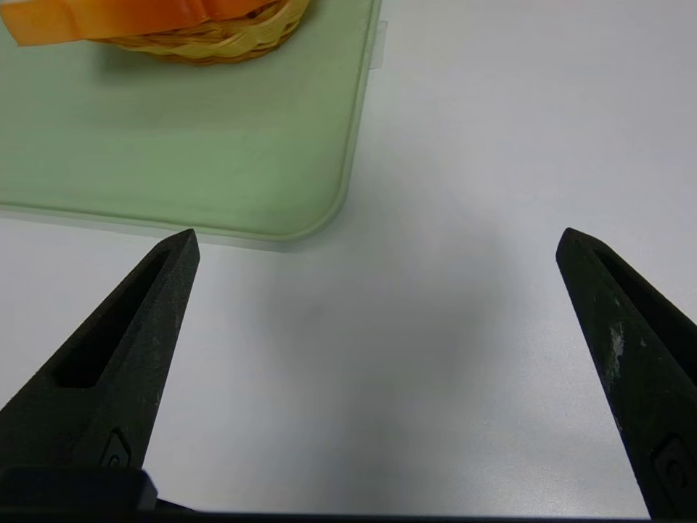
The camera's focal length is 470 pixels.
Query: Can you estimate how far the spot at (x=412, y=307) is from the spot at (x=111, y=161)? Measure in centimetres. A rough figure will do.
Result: 21
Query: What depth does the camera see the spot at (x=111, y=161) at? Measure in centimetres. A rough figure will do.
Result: 30
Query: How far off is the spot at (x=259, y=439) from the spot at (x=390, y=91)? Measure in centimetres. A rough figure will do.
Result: 20
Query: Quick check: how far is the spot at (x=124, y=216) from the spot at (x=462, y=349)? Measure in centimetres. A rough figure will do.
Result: 21
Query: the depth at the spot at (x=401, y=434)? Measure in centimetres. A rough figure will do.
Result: 22
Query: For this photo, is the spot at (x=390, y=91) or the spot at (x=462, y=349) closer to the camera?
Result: spot at (x=462, y=349)
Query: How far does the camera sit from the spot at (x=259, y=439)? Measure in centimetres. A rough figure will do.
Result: 24
